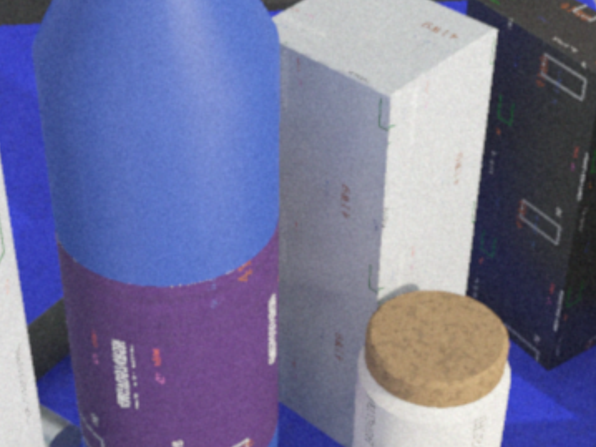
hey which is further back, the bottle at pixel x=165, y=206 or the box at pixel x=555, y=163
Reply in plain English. Of the bottle at pixel x=165, y=206 and the box at pixel x=555, y=163, the one with the larger depth is the box.
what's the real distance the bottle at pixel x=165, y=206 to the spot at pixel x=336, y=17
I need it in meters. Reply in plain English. The estimated distance from the spot at pixel x=336, y=17 to the bottle at pixel x=165, y=206 is 0.124 m.
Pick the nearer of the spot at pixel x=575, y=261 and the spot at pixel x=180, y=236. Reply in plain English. Of the spot at pixel x=575, y=261 and the spot at pixel x=180, y=236, the one in front from the camera's view is the spot at pixel x=180, y=236.
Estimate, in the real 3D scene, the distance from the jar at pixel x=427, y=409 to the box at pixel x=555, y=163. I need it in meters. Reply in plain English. The actual distance between the jar at pixel x=427, y=409 and the box at pixel x=555, y=163 is close to 0.141 m.
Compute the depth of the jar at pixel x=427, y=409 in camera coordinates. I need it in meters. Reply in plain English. Measured from the camera, the jar at pixel x=427, y=409 is 0.550 m away.
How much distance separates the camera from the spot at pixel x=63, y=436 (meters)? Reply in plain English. Relative to the camera, the spot at pixel x=63, y=436 sits at a depth of 0.624 m.
